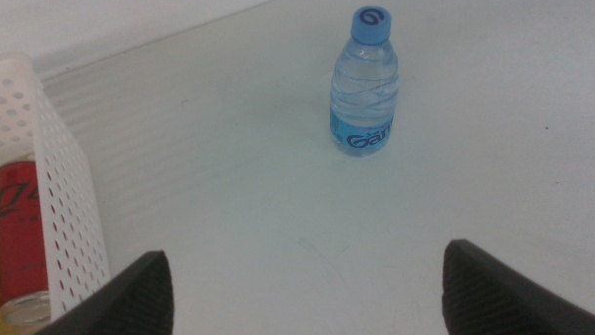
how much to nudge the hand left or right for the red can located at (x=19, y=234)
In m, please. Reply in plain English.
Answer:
For the fingers to line up with the red can located at (x=19, y=234), the hand should shift 0.236 metres to the left.
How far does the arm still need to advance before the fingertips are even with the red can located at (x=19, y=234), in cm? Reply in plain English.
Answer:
Along the tool axis, the red can located at (x=19, y=234) sits beyond the tool tip by 23.1 centimetres.
